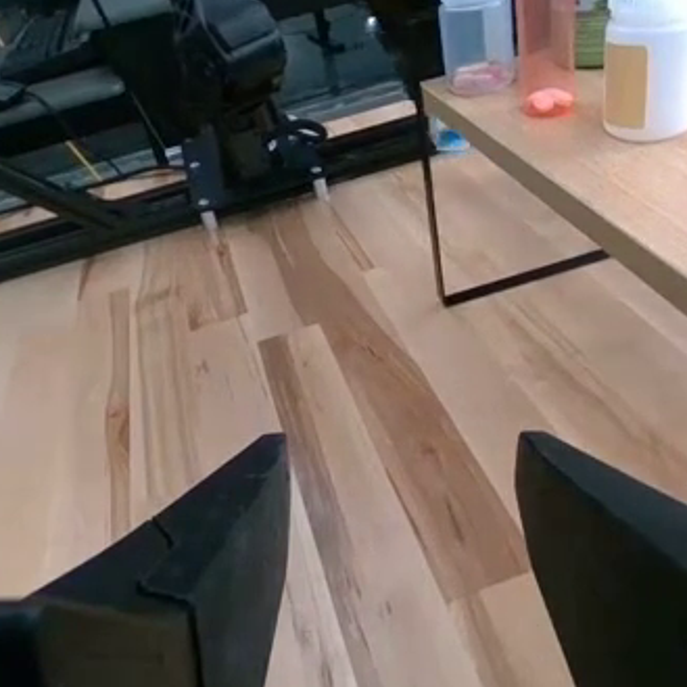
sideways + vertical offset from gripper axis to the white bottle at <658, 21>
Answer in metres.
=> 0.097 metres right, 0.079 metres up
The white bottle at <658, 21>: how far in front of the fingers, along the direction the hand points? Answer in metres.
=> around 0.164 metres
